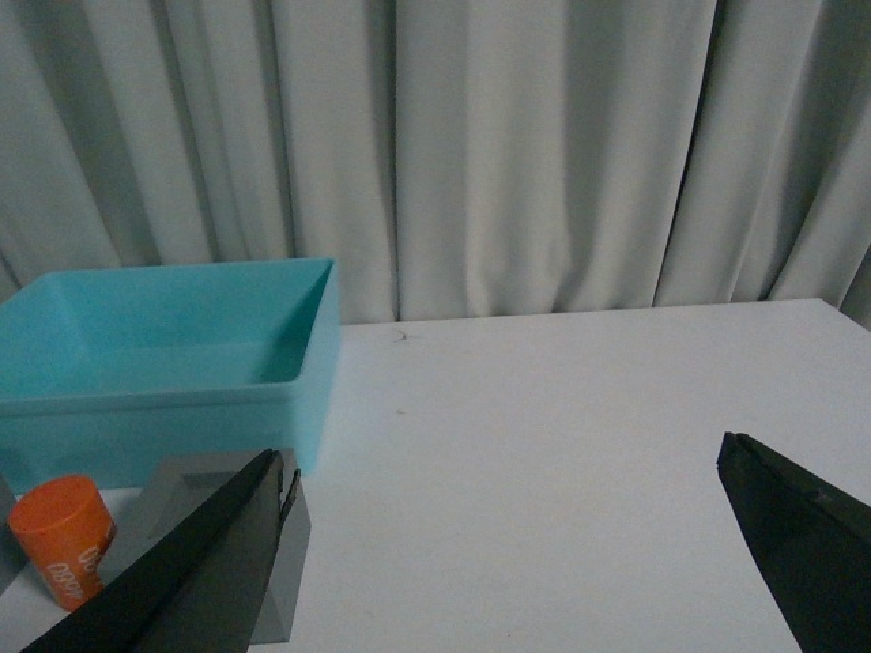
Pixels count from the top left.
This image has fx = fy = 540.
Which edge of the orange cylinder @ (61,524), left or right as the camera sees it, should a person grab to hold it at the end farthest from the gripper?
left
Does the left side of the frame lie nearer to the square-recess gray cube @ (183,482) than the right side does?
yes
